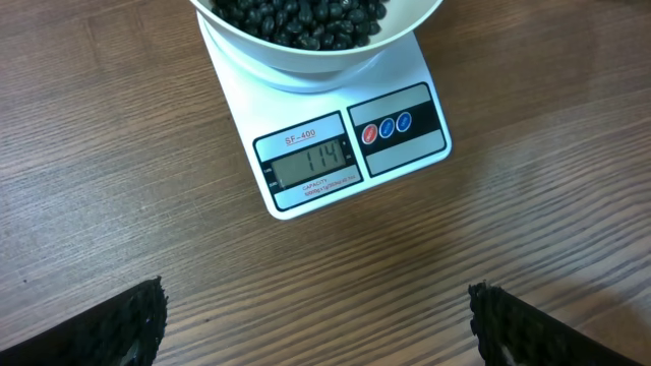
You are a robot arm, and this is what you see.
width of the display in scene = 0.020 meters.
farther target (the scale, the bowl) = The scale.
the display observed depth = 0.240 meters.
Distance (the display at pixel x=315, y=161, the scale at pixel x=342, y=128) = 0.031 meters.
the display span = 0.050 meters.
